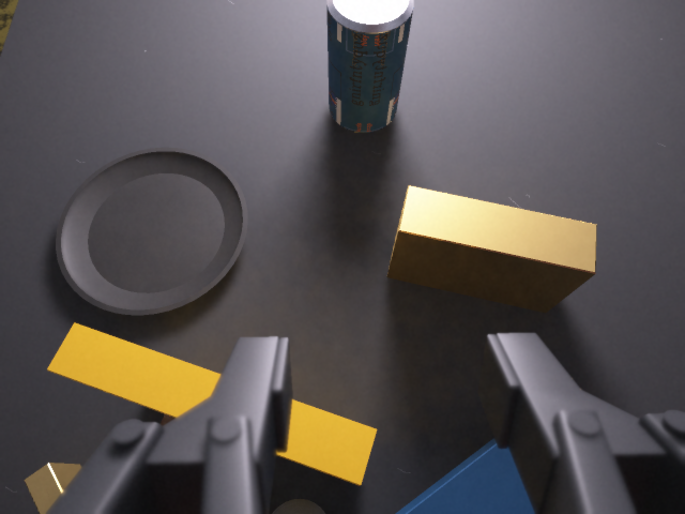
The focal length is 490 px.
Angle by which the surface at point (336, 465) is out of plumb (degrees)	90
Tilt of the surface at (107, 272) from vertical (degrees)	89
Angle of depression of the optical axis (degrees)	66
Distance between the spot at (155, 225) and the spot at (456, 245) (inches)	10.0
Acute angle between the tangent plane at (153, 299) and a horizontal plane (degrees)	25
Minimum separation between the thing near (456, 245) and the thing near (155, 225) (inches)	4.7
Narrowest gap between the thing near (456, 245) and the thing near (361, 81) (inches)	4.4
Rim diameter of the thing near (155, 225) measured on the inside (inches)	5.9
